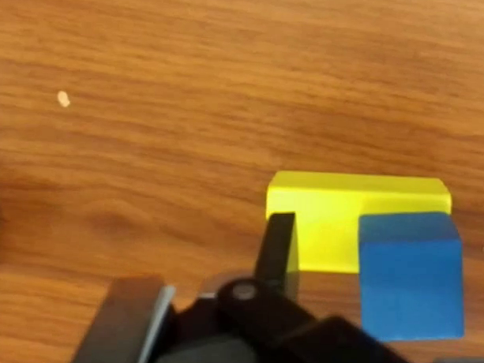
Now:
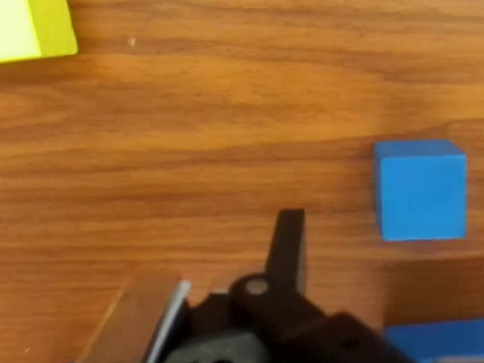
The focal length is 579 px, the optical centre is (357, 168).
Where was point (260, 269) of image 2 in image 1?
on the gripper
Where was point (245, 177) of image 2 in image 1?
out of view
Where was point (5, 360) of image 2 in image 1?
out of view
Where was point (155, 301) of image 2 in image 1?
on the gripper
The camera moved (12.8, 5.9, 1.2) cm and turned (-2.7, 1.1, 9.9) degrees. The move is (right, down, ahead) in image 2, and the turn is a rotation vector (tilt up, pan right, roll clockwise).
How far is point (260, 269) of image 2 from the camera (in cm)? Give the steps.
Same point in image 1: it moves with the camera, so can't triangulate
Depth ≈ 23.8 cm
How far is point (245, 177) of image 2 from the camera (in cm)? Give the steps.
Same point in image 1: out of view, so can't triangulate
Depth ≈ 22.7 cm
